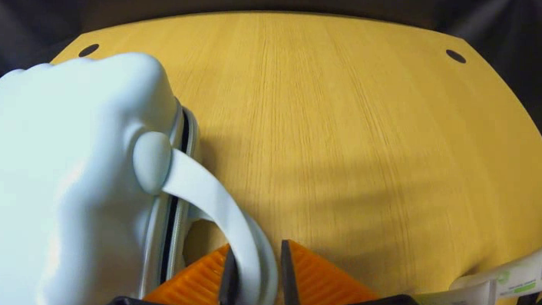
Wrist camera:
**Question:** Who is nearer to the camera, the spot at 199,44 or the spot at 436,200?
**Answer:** the spot at 436,200

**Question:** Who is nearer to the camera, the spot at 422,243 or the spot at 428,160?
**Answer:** the spot at 422,243

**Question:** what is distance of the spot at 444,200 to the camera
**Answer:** approximately 230 mm

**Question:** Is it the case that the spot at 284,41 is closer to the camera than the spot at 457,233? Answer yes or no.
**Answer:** no

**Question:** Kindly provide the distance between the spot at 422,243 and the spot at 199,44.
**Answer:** approximately 482 mm

